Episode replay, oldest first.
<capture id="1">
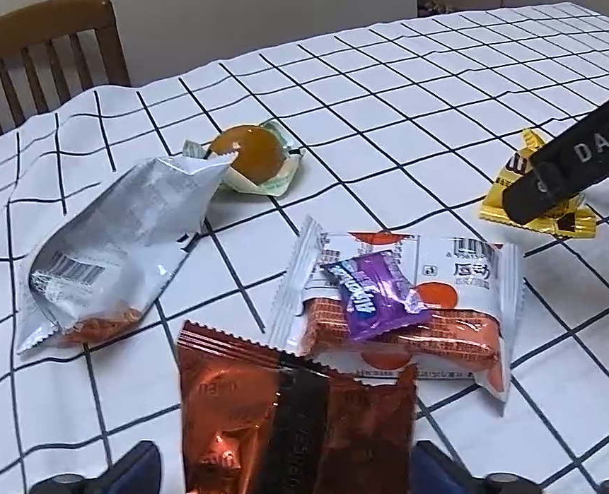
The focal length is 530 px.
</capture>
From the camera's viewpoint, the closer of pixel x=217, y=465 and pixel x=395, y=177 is pixel x=217, y=465.
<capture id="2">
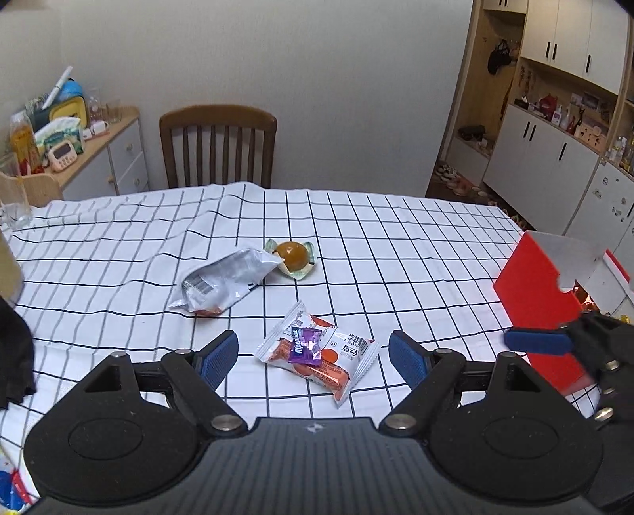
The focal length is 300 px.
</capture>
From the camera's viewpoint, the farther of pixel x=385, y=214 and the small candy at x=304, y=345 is pixel x=385, y=214.
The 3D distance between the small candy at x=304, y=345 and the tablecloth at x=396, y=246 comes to 25.0cm.
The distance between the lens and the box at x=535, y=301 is 30.1cm.
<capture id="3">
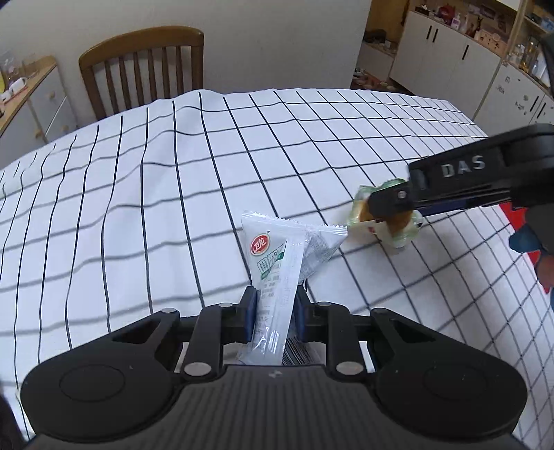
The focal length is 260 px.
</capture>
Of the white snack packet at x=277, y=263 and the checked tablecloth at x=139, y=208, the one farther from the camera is the checked tablecloth.
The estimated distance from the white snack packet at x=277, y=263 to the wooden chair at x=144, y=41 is 88.1cm.
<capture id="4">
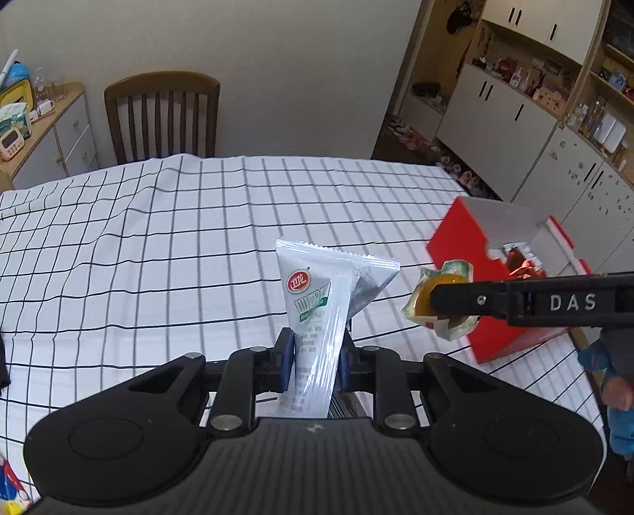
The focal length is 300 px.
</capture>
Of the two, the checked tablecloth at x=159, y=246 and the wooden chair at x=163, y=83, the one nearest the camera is the checked tablecloth.
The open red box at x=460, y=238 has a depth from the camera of 37.0cm.
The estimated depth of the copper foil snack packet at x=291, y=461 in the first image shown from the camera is 12.2cm.
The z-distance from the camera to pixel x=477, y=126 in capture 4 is 191.0cm.
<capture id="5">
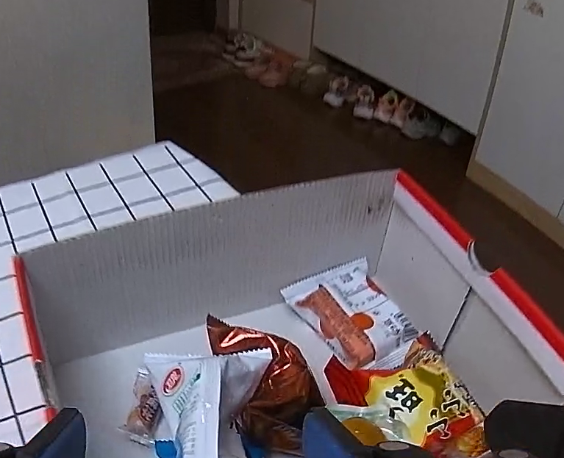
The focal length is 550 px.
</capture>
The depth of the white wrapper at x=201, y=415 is 24.2cm.
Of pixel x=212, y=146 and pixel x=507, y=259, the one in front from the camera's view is pixel x=507, y=259.
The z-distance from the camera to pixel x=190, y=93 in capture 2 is 87.3cm.
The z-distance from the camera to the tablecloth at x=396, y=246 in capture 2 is 44.0cm.
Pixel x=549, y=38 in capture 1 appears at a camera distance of 47.2cm.
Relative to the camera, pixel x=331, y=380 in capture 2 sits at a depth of 24.2cm.
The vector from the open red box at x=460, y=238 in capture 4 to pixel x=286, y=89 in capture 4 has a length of 97.0cm.
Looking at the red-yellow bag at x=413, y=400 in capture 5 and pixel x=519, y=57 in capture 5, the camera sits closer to the red-yellow bag at x=413, y=400 in capture 5.
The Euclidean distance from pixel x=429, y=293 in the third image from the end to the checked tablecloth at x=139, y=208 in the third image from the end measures 26.4cm.
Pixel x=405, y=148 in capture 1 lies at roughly 31.8cm from the camera.
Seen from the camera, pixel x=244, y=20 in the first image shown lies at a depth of 109.6cm.
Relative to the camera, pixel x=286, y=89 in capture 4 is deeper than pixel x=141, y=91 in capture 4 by 24.4cm.
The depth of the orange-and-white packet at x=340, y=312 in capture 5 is 39.2cm.
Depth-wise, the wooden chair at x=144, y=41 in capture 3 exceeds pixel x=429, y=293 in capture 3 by 39.8cm.
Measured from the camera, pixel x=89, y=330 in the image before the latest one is 25.6cm away.
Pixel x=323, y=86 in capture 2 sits 96.3cm from the camera.
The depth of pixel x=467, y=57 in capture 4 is 178.1cm.
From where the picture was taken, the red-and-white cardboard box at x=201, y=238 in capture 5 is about 35.7cm away.
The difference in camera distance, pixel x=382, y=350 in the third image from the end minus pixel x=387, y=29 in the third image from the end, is -193.3cm.
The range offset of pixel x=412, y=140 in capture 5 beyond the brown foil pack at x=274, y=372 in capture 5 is 196.9cm.
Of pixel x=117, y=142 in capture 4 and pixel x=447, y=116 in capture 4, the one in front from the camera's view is pixel x=117, y=142 in capture 4.
